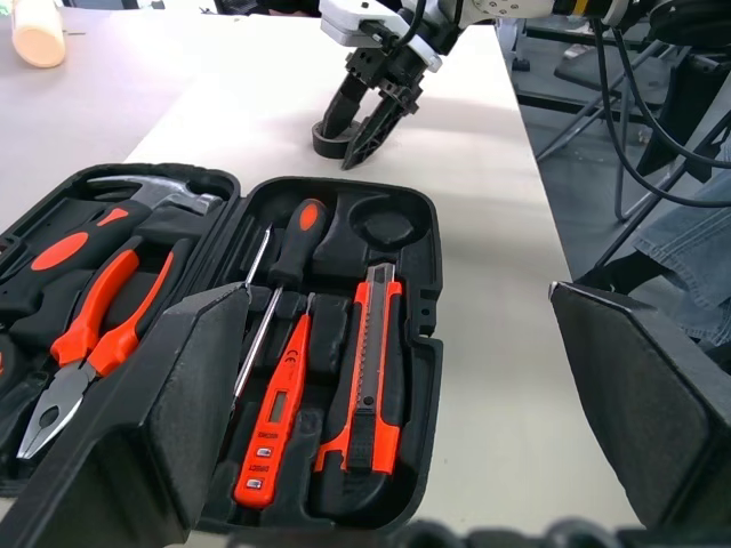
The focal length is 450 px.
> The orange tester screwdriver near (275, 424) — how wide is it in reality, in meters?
approximately 0.018 m
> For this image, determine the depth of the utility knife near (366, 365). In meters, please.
approximately 0.236 m
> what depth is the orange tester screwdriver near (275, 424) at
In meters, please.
approximately 0.214 m
